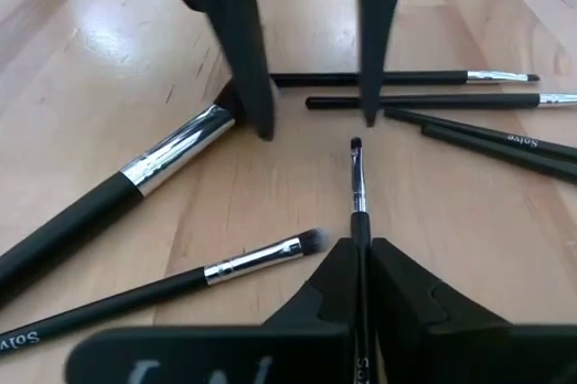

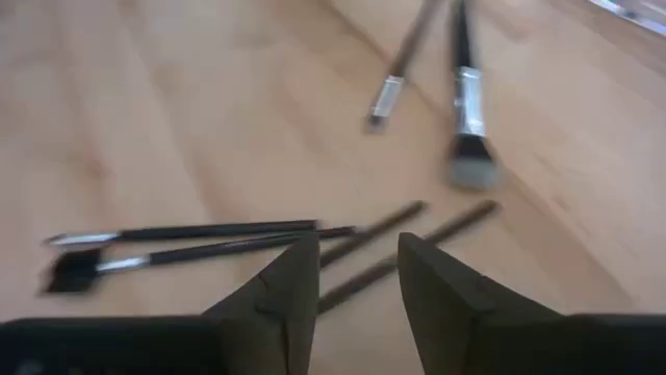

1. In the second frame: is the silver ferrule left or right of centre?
Right.
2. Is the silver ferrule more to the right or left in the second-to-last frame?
Left.
